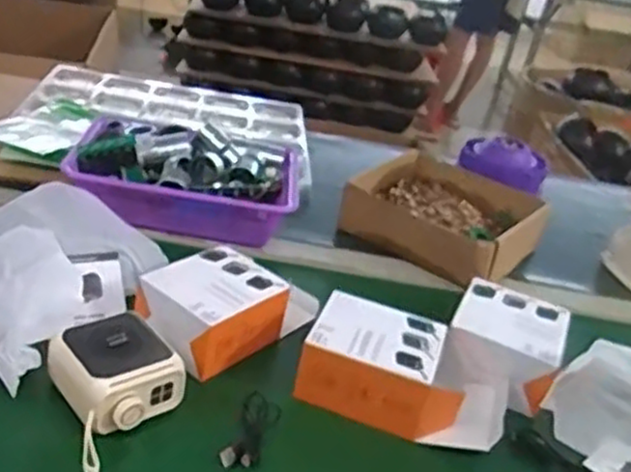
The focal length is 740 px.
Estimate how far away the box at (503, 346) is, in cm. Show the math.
Edges: (450, 324), (560, 366)
Real size ≈ 11.5 cm
Size in the image = √((560 - 450)² + (366 - 324)²) = 118 px
Distance from the camera = focal length × real size / size in the image = 740 × 11.5 / 118 = 72.1 cm
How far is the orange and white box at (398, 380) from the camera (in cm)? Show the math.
Edges: (304, 341), (506, 409)
Real size ≈ 19.2 cm
Size in the image = √((506 - 304)² + (409 - 341)²) = 213 px
Distance from the camera = focal length × real size / size in the image = 740 × 19.2 / 213 = 66.7 cm
